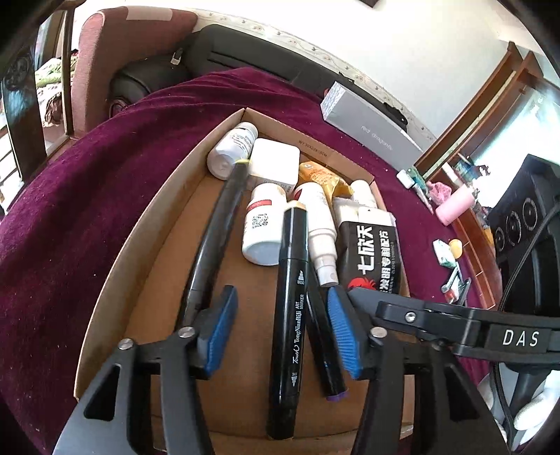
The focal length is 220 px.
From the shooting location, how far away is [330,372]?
0.110 m

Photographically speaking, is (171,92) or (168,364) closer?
(168,364)

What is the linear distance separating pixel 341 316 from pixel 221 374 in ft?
0.233

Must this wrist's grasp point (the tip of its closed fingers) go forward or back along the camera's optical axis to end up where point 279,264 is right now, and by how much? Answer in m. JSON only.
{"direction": "back", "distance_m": 0.018}

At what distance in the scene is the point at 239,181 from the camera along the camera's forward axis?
145 millimetres

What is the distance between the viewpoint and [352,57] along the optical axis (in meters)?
1.117

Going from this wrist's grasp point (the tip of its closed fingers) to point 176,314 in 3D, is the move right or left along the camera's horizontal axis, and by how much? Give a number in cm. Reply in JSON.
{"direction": "left", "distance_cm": 5.8}

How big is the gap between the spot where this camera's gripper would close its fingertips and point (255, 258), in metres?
0.027

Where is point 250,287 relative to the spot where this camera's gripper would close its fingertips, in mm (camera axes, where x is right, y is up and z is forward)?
(-19, 2, 4)

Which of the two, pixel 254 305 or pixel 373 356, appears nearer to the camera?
pixel 373 356

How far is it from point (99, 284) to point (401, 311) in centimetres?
15.8

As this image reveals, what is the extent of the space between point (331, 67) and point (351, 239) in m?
1.664

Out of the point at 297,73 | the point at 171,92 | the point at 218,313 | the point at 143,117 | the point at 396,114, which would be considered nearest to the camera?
the point at 218,313

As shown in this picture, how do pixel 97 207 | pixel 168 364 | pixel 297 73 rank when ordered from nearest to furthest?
1. pixel 168 364
2. pixel 97 207
3. pixel 297 73

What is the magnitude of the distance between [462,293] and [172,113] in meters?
0.543

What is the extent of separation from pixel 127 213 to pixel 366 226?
18.4cm

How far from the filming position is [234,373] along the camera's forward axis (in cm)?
9.9

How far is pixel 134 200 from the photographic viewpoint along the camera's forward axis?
0.127 metres

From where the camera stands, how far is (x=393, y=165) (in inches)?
20.02

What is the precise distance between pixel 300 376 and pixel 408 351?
57 millimetres

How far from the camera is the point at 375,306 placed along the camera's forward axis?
0.093 m

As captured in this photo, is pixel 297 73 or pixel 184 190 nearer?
pixel 184 190

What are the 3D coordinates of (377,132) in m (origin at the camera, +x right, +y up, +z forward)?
(0.239, 0.258, 0.447)

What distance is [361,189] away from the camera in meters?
0.244

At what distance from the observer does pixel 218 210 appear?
5.13 inches

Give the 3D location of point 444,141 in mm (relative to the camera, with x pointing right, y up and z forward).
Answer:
(1331, 771, 1241)

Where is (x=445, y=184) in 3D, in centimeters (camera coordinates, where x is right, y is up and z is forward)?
(114.9, 36.6, 115.0)
